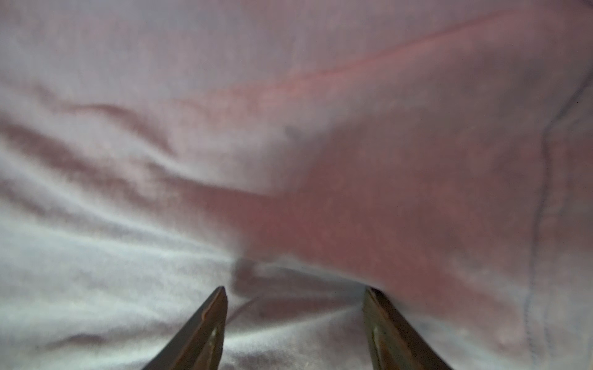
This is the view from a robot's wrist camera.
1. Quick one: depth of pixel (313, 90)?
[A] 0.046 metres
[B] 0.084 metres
[B] 0.084 metres
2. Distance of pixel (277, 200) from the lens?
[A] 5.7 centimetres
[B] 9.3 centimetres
[B] 9.3 centimetres
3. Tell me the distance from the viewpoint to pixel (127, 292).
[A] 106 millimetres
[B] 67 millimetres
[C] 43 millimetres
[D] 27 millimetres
[A] 106 millimetres
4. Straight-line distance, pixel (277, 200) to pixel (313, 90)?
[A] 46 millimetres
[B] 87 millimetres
[A] 46 millimetres
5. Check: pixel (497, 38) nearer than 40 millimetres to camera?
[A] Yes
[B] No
[B] No
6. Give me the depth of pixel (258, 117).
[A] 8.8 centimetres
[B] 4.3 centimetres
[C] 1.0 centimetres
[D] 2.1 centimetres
[A] 8.8 centimetres
